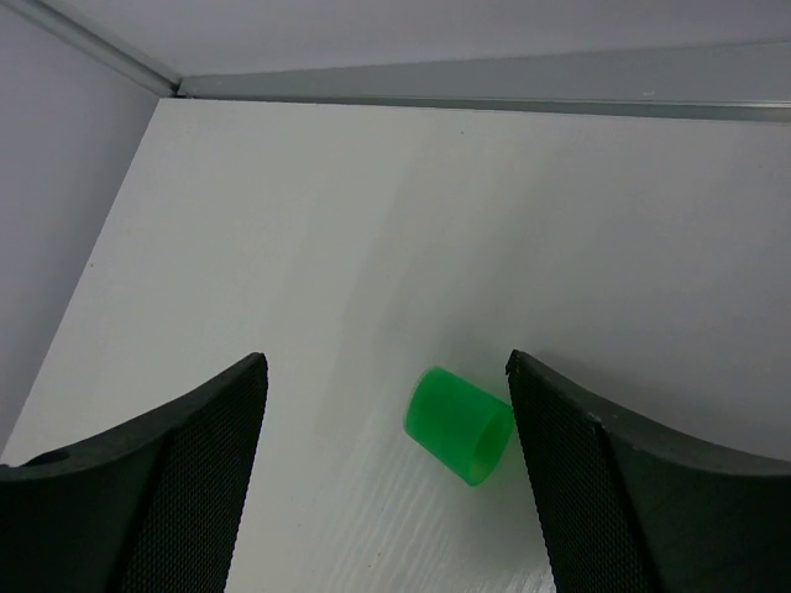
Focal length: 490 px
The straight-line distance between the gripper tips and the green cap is 2.9 centimetres.
